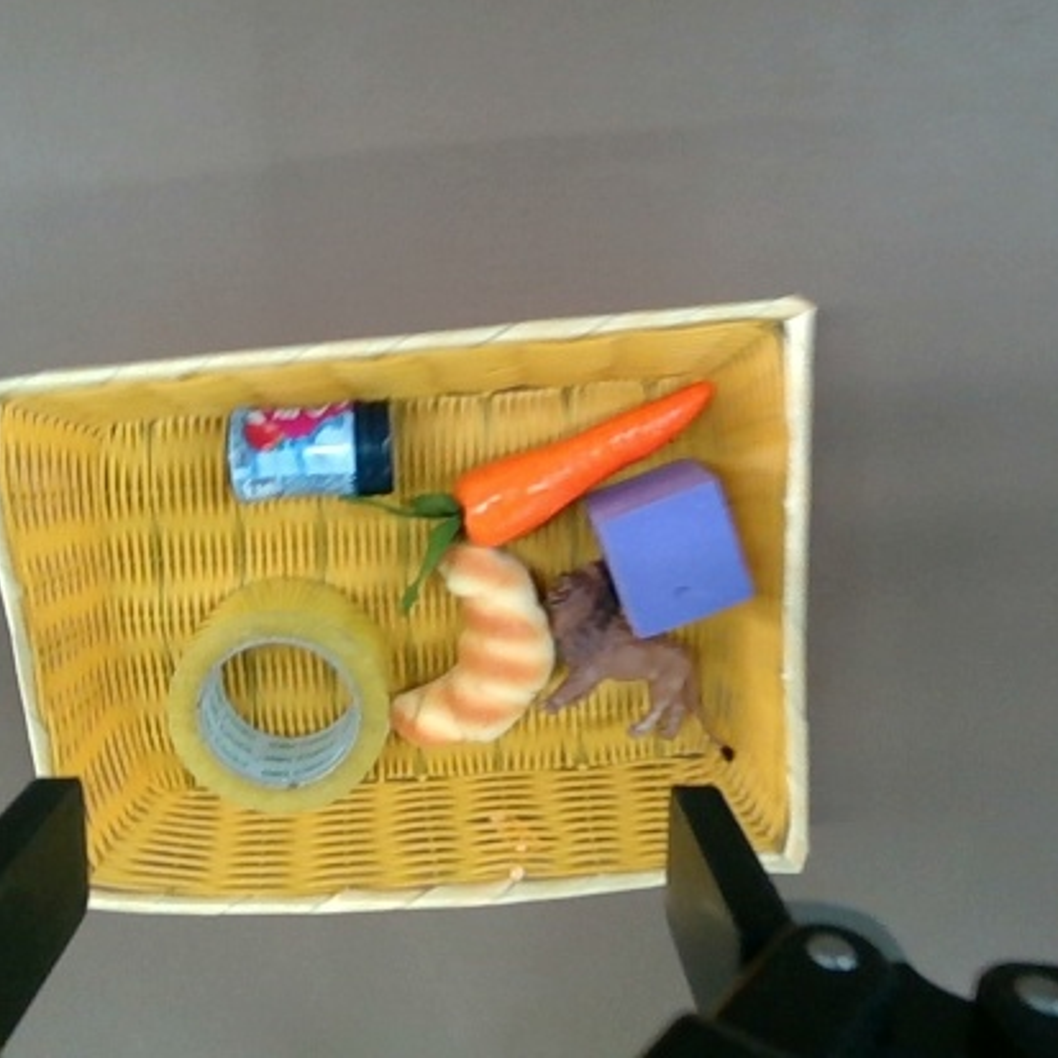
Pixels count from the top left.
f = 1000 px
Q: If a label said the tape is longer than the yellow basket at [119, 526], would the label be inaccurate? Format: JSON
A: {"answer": "yes"}
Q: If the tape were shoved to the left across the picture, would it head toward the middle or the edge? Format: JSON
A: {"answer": "the edge"}
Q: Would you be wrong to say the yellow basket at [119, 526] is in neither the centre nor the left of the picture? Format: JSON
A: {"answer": "yes"}
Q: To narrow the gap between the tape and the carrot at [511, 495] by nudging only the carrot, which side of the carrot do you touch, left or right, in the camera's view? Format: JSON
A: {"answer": "right"}
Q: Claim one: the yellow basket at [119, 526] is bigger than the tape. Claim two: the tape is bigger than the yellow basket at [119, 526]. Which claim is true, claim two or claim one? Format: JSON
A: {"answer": "claim one"}
